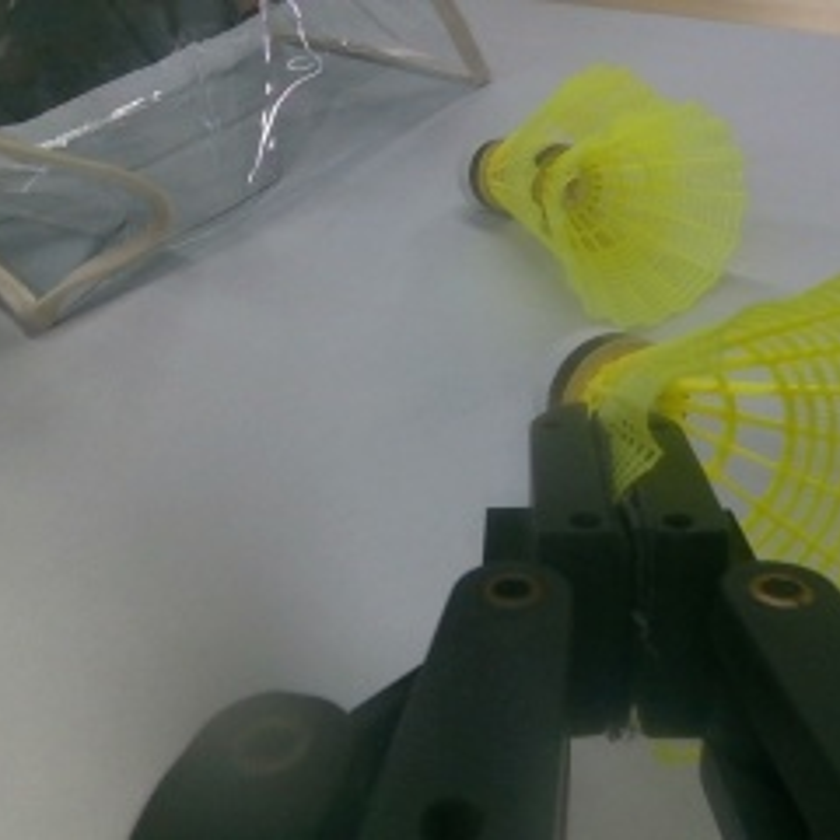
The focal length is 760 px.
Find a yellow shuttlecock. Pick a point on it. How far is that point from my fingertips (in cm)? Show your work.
Where the fingertips would meet: at (590, 477), depth: about 11.2 cm
Yellow shuttlecock: at (610, 176), depth: about 24.8 cm
Forward = object depth - fingertip depth = 24.8 - 11.2 = 13.6 cm
Right of the fingertips: about 1.8 cm
Down from the fingertips: about -8.8 cm
Distance = sqrt(forward^2 + right^2 + down^2) = sqrt(13.6^2 + 1.8^2 + (-8.8)^2) = 16.3 cm
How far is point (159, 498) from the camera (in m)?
0.219
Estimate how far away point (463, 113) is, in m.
0.370
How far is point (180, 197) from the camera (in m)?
0.358
